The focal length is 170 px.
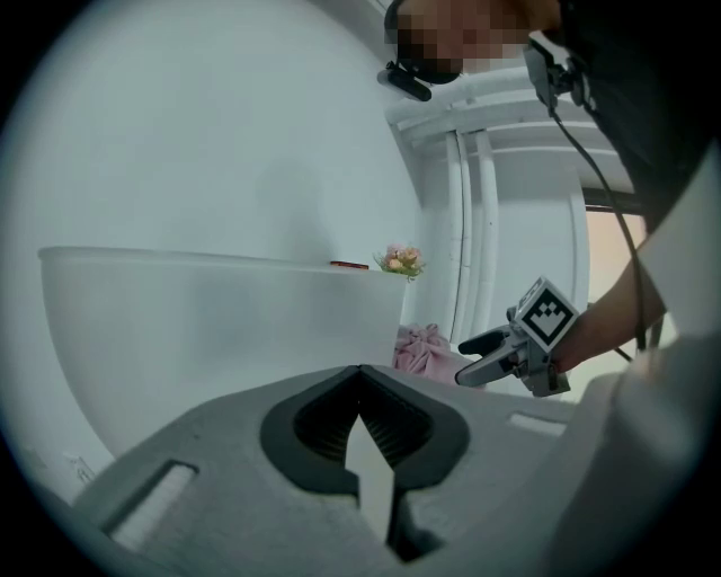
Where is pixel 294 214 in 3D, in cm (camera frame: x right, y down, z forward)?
(-21.1, -22.7, 49.5)

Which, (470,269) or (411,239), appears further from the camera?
(411,239)

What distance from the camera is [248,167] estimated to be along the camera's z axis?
363 mm

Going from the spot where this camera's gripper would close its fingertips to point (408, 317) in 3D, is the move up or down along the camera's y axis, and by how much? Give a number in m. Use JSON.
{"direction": "down", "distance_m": 0.175}

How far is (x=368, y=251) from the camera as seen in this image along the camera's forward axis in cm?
79.0

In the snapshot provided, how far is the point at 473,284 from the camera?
0.87 m

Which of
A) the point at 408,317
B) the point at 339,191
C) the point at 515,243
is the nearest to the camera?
the point at 339,191

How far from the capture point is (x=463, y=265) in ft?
2.78

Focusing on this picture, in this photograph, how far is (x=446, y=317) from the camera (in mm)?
896

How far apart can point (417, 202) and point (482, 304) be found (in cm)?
82.9

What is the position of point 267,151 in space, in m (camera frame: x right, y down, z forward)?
(-0.279, -0.401, 0.390)

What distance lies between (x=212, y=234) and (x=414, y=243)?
3.657 feet

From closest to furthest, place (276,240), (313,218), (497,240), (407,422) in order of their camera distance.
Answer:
(407,422) → (276,240) → (313,218) → (497,240)

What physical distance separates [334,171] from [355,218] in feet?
0.68

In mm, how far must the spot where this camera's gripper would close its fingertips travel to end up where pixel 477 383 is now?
218

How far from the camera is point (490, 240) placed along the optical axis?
0.74 meters

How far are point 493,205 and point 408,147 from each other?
73.6 cm

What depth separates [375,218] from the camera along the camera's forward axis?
2.634 feet

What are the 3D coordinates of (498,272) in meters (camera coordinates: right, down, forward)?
(0.854, -0.088, 0.896)

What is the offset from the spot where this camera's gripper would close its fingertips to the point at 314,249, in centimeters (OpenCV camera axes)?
(-16.9, -18.0, 45.9)

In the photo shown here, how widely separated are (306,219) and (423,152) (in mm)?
1214

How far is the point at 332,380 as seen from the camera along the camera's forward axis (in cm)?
8.7

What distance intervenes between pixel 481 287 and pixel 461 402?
0.92 metres

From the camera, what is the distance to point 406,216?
3.395 feet

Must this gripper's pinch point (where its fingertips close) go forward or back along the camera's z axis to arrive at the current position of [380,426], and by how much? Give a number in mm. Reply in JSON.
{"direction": "back", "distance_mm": 26}

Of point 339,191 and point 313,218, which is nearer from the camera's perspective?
point 313,218

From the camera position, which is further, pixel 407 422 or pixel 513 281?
pixel 513 281
